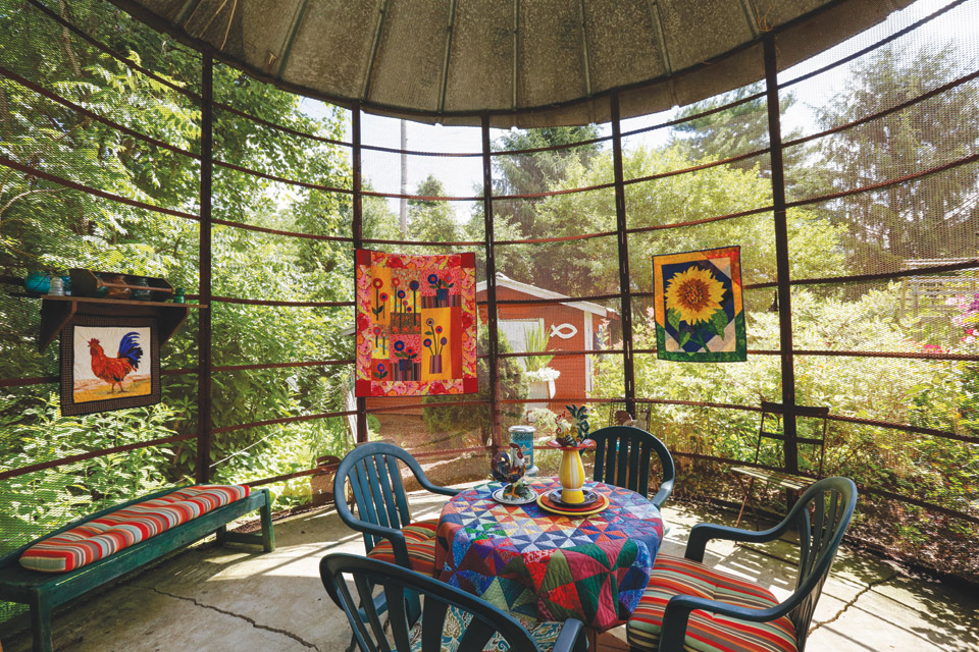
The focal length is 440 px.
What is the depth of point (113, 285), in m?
2.744
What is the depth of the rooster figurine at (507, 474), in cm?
211.1
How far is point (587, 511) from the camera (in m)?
1.887
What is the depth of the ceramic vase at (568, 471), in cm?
195.3
